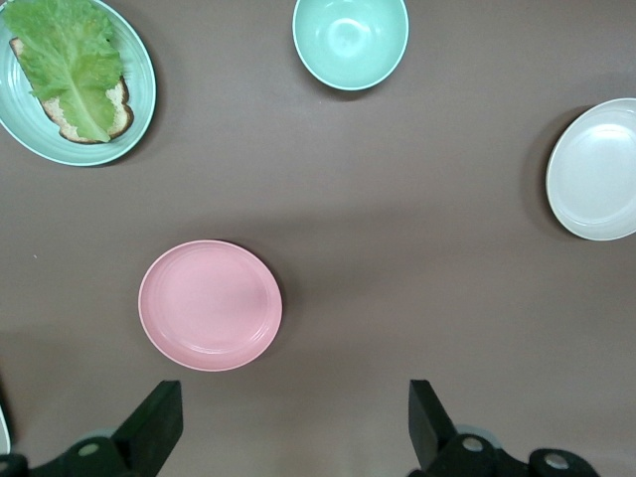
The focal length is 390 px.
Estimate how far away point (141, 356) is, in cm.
57.6
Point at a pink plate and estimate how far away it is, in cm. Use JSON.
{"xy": [211, 303], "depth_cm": 56.1}
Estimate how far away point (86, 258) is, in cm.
53.6
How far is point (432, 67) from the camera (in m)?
0.51
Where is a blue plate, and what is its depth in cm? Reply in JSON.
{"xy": [350, 42], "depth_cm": 48.6}
